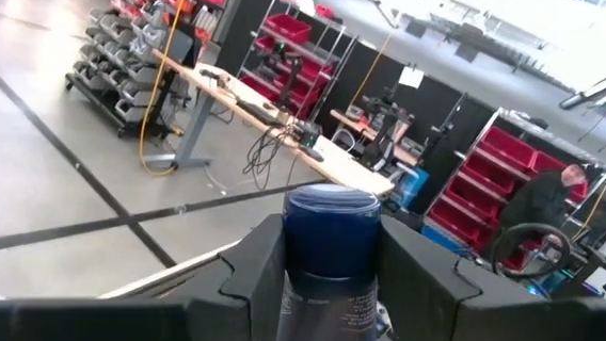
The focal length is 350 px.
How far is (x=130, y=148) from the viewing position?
2634 millimetres

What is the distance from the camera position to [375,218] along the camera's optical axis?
98 mm

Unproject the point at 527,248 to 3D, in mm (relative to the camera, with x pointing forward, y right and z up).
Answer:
(3484, 2272, -795)

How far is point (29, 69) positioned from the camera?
288.7cm

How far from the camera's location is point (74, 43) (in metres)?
3.986

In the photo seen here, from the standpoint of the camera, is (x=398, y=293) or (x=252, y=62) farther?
(x=252, y=62)

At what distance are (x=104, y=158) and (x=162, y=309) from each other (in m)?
2.667

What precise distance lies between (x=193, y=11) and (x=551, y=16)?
11.901 feet

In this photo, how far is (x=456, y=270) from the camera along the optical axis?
0.070m

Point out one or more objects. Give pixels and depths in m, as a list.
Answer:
- dark blue tube [327, 266]: 0.096 m

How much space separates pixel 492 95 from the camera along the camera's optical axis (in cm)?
444.4

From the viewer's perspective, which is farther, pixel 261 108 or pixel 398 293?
pixel 261 108

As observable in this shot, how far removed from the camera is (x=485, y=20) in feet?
14.221

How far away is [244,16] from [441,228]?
4.126 m

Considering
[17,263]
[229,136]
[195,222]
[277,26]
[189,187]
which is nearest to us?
[17,263]

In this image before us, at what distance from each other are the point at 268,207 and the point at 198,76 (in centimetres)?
119.6

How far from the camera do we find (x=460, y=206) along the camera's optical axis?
375.8 cm

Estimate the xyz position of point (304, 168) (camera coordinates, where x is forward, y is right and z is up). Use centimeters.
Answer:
(414.5, 1.5, 1.8)
